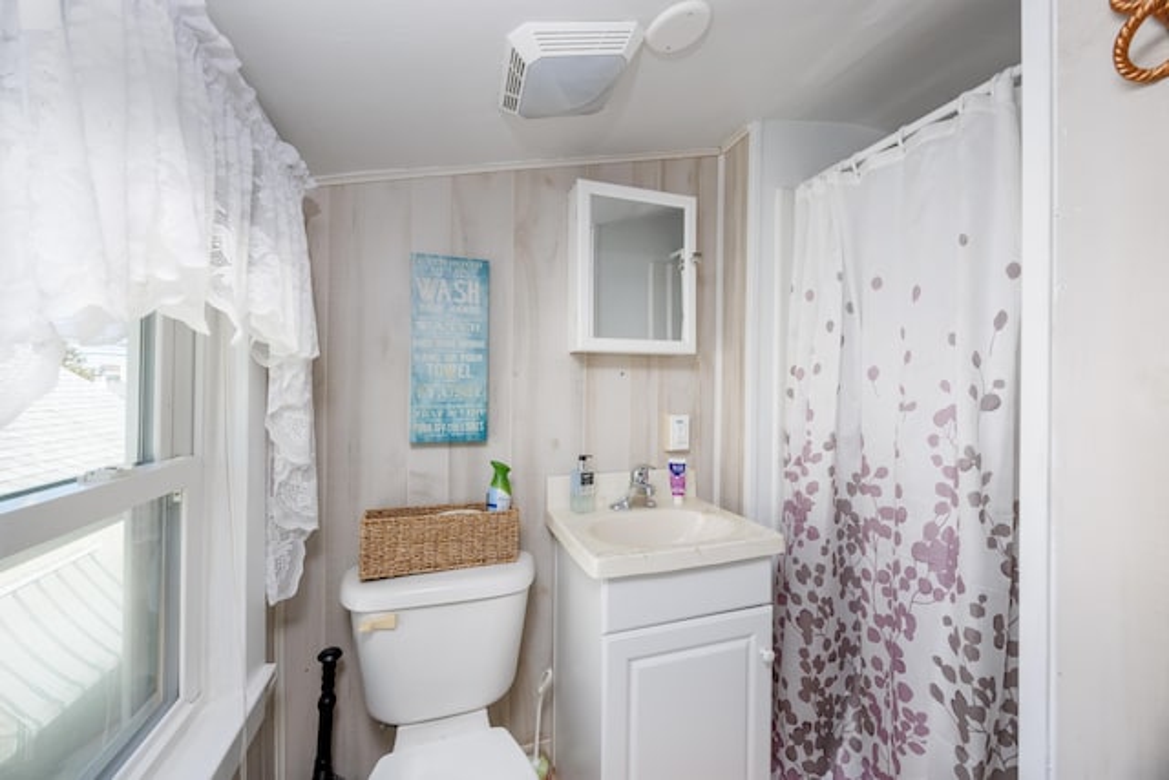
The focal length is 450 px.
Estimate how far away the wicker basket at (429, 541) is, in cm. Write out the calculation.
Opposite edges: (358, 545), (520, 534)
Physical size ≈ 40.1 cm
Apparent size = √((520 - 358)² + (545 - 534)²) = 162 px
Depth = focal length · physical size / apparent size = 450 · 40.1 / 162 = 111.4 cm
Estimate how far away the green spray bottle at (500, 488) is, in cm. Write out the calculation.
Opposite edges: (501, 461), (498, 511)
Physical size ≈ 13.7 cm
Apparent size = √((501 - 498)² + (511 - 461)²) = 50 px
Depth = focal length · physical size / apparent size = 450 · 13.7 / 50 = 123.3 cm
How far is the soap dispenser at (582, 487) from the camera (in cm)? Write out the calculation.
Opposite edges: (583, 454), (582, 512)
Physical size ≈ 17.2 cm
Apparent size = √((583 - 582)² + (512 - 454)²) = 58 px
Depth = focal length · physical size / apparent size = 450 · 17.2 / 58 = 133.4 cm
